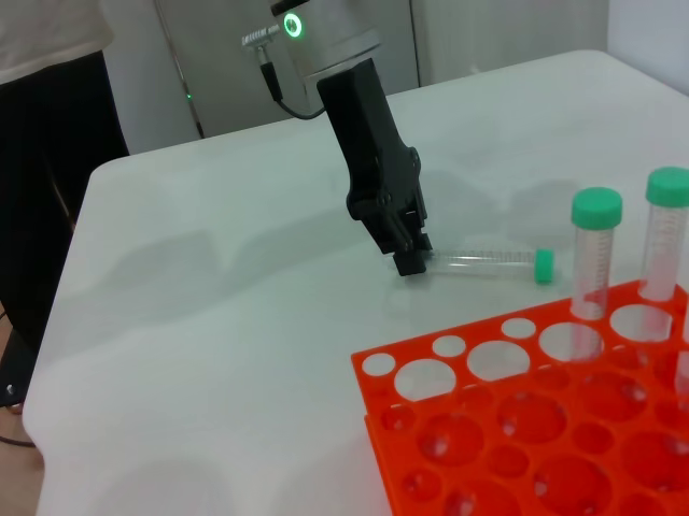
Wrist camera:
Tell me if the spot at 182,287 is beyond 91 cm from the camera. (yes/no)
No
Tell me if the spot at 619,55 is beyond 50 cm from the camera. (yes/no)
Yes
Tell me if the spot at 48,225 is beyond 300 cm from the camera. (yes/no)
No
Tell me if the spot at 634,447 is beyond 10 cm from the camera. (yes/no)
Yes
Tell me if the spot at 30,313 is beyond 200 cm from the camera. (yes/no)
No
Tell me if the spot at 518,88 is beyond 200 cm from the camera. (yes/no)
No
